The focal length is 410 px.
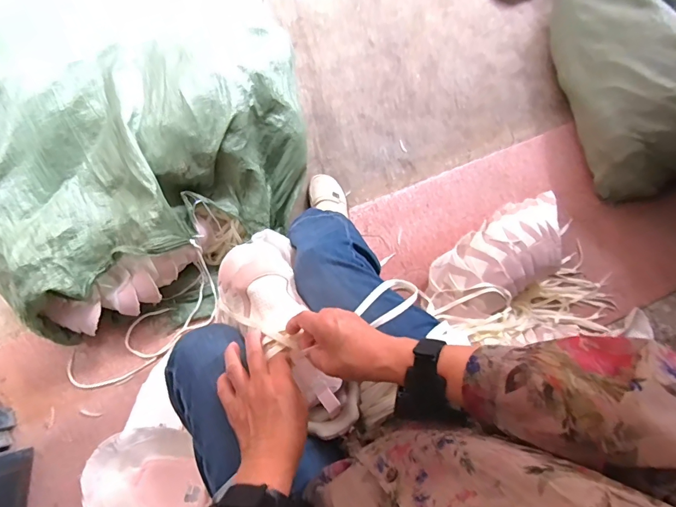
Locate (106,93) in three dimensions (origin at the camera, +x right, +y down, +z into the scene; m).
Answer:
(-0.452, -0.312, 0.792)

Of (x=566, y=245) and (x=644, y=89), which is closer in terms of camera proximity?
(x=644, y=89)

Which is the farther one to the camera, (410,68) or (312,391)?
(410,68)

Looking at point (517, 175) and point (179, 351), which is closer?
point (179, 351)

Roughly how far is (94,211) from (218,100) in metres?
0.323

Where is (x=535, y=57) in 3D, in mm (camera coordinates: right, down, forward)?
(596, -590, 1223)

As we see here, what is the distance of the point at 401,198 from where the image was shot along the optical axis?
1028 millimetres

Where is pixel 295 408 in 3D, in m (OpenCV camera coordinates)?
(-0.041, 0.152, 0.397)

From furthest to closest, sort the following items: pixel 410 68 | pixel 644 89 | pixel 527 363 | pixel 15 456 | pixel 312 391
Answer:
pixel 410 68
pixel 644 89
pixel 15 456
pixel 312 391
pixel 527 363

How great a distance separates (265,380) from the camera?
0.407 meters

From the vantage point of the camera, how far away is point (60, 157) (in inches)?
31.38

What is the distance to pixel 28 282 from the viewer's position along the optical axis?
0.698 m

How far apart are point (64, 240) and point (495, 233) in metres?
0.846

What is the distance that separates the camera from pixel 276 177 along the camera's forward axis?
904mm

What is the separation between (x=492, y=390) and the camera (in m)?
0.326

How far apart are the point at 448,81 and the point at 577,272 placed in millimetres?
641

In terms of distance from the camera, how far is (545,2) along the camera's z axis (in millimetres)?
1335

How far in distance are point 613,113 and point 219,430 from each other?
1.057 metres

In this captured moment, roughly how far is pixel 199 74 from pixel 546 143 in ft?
2.936

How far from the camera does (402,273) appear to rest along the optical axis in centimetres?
97.1

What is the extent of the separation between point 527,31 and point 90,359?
59.14 inches

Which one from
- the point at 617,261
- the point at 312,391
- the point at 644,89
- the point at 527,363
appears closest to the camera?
the point at 527,363

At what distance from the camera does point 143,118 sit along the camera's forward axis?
2.531 ft
